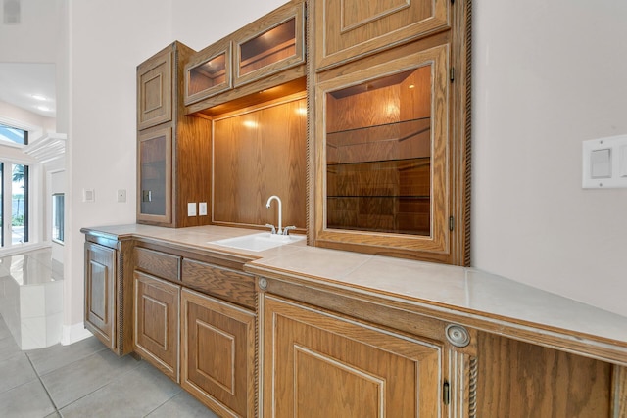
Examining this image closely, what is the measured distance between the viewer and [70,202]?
2014mm

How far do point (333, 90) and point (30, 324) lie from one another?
9.64 feet

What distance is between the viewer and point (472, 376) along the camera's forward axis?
64 centimetres

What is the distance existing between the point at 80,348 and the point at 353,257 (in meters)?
2.35

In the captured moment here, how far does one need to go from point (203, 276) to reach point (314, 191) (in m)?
0.72

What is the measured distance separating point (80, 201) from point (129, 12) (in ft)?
5.76

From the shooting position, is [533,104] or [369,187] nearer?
[533,104]

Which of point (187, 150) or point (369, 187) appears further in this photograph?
point (187, 150)

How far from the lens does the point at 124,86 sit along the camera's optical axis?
7.49ft

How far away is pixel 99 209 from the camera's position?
85.0 inches

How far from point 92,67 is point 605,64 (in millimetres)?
3041

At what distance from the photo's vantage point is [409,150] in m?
1.14

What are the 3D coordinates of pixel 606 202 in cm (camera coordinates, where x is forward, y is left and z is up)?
(58, -67, 2)

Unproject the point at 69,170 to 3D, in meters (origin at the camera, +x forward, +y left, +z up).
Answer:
(2.02, 1.93, 0.30)

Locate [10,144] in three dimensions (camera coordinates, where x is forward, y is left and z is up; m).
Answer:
(3.87, 4.58, 0.98)

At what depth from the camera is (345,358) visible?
2.69 ft

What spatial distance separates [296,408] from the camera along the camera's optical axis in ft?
3.04

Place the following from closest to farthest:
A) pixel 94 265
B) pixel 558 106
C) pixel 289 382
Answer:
pixel 558 106
pixel 289 382
pixel 94 265

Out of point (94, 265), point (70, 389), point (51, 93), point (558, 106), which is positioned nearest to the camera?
point (558, 106)

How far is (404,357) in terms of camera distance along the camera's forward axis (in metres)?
0.72

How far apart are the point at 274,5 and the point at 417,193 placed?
6.01 ft

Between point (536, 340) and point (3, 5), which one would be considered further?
point (3, 5)

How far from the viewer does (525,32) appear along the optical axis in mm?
765
